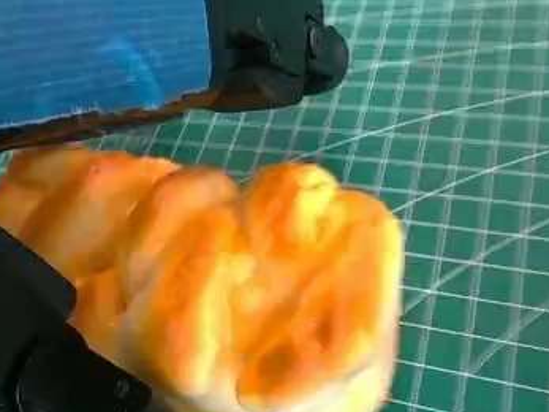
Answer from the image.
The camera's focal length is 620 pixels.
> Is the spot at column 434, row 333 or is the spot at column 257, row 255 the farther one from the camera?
The spot at column 434, row 333, by depth.
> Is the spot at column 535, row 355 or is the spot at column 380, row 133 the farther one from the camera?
The spot at column 380, row 133, by depth.
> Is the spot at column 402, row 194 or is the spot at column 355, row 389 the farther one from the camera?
The spot at column 402, row 194, by depth.
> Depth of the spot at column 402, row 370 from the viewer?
The camera is 15.2 cm from the spot at column 402, row 370.
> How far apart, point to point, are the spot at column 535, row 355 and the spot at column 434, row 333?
That's roughly 2.2 cm.
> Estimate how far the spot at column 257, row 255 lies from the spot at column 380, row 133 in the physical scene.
roughly 8.5 cm
